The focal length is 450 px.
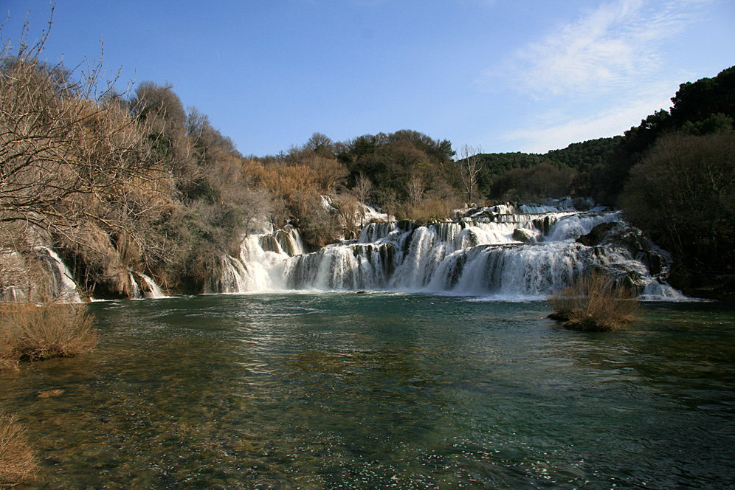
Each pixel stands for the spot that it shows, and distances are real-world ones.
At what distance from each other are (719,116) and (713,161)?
15353 millimetres

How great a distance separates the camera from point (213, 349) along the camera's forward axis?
9.39 metres

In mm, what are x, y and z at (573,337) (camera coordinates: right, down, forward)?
(4640, 2082, 10092)

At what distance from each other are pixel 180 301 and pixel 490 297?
13425 millimetres

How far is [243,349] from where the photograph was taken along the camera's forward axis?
940cm

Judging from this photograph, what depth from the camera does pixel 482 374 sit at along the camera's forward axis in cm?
725

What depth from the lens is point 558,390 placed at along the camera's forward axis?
6.42m

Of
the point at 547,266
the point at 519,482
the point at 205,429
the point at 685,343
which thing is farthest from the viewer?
the point at 547,266

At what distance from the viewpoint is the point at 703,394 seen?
239 inches

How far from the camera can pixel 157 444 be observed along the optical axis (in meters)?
4.70

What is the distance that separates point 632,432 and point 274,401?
14.3 feet

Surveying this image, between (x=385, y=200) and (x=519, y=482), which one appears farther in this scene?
(x=385, y=200)

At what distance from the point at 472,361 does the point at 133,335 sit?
820 centimetres

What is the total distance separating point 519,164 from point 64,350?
259 ft

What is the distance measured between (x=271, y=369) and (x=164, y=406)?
7.08 feet

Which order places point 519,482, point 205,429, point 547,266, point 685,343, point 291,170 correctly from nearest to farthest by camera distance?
point 519,482 → point 205,429 → point 685,343 → point 547,266 → point 291,170

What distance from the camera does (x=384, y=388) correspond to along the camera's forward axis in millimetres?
6573

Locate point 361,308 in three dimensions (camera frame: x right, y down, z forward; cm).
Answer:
(-20, 232, 1653)

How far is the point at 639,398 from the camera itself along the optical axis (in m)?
6.02

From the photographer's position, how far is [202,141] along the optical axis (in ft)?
118

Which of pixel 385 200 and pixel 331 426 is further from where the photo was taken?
pixel 385 200

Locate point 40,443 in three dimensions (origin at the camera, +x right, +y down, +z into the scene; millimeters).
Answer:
(-3404, 2068, 4667)

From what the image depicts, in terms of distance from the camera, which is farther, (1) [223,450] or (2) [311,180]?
(2) [311,180]
